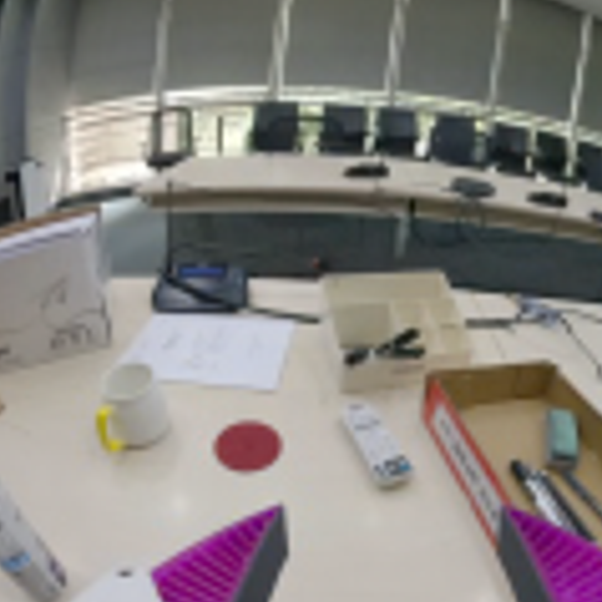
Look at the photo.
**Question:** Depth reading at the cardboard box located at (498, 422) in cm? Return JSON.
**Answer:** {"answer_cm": 59}

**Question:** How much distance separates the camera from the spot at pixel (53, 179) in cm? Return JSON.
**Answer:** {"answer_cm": 449}

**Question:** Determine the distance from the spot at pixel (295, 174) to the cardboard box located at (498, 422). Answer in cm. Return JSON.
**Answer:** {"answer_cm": 179}

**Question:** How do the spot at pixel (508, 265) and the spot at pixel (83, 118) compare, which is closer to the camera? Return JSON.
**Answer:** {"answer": "spot at pixel (508, 265)"}

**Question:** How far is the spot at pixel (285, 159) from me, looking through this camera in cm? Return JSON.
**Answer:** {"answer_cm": 256}

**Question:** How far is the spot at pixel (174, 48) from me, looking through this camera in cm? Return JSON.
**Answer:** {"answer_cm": 442}

